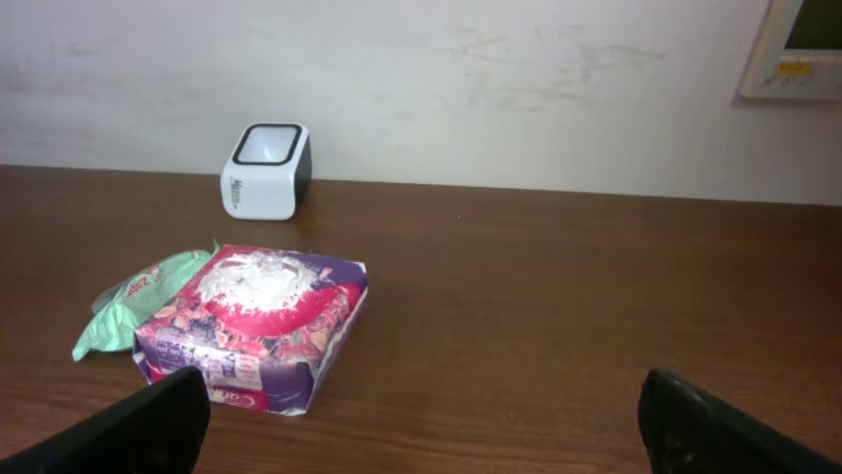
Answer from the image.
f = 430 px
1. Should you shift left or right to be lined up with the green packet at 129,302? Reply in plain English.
Left, I think.
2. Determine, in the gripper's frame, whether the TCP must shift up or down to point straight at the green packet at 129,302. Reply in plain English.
It's down.
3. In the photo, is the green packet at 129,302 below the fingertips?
No.
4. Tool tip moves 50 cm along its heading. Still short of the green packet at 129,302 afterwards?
no
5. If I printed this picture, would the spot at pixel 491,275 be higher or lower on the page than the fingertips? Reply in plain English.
The spot at pixel 491,275 is higher in the picture.
